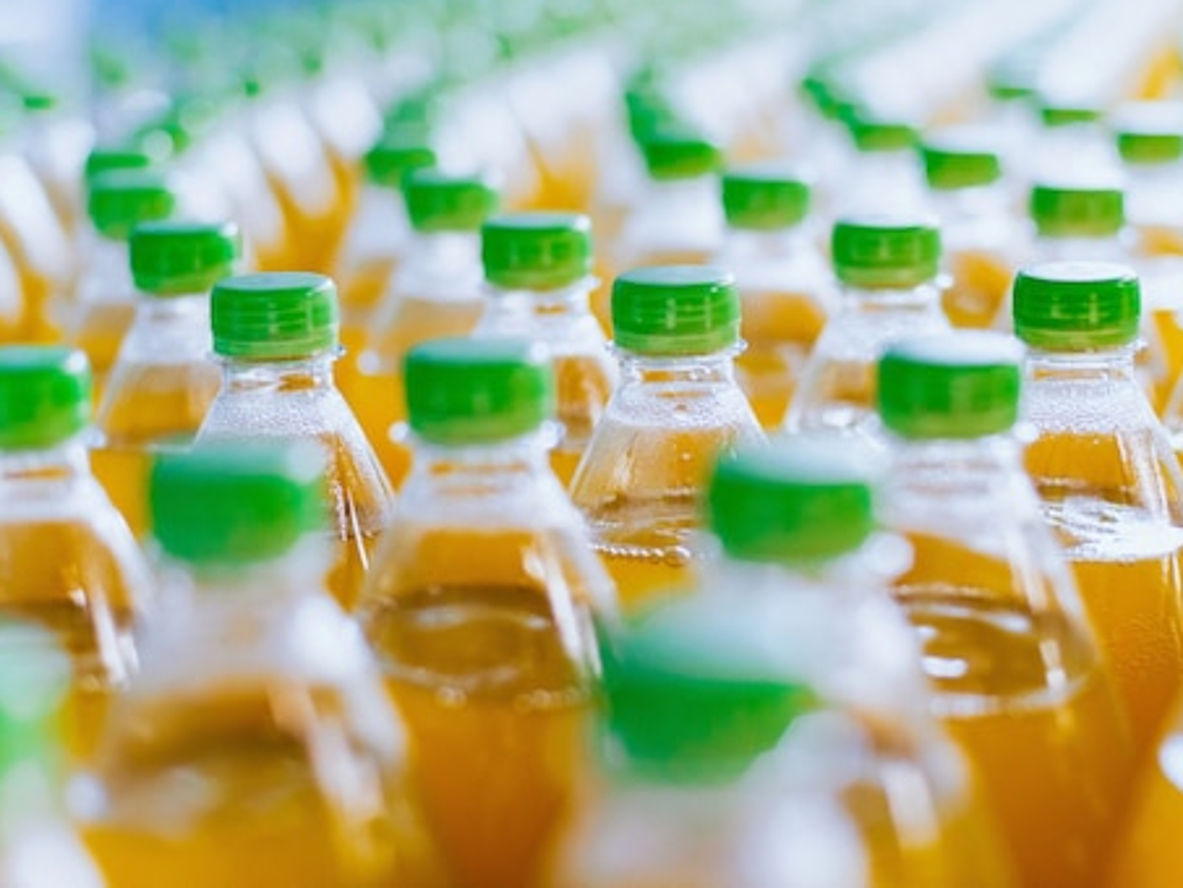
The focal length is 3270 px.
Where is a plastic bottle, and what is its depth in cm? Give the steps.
Position in the image: (1113, 481)
Endpoints: (1056, 267), (1150, 743)
Span in pixels = √((1150 - 1056)² + (743 - 267)²) = 485 px
Real span ≈ 10.7 cm
Depth = focal length · real span / span in pixels = 3270 · 10.7 / 485 = 72.1 cm
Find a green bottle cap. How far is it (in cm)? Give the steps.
Position in the image: (698, 688)
Endpoints: (604, 701), (810, 688)
Span in pixels = √((810 - 604)² + (701 - 688)²) = 206 px
Real span ≈ 3.1 cm
Depth = focal length · real span / span in pixels = 3270 · 3.1 / 206 = 49.2 cm
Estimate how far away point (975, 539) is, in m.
0.642
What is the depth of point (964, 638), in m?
0.653
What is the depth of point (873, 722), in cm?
55.4
